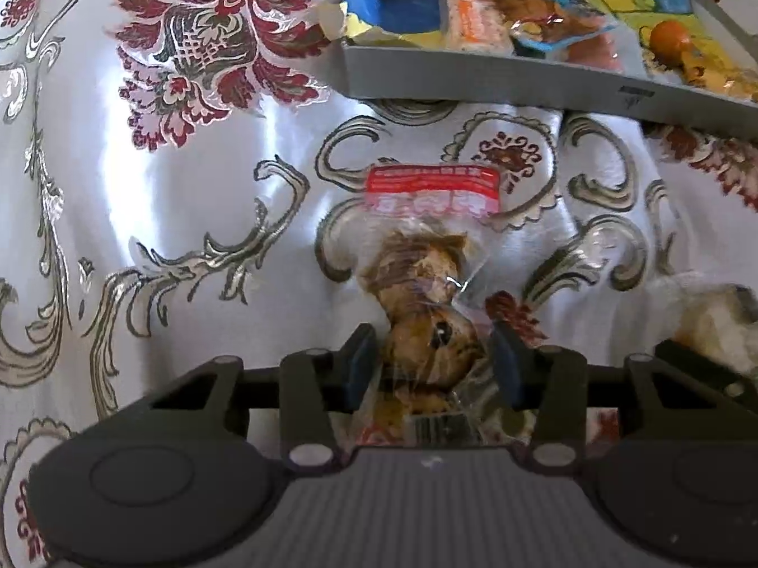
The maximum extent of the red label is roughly 6 cm.
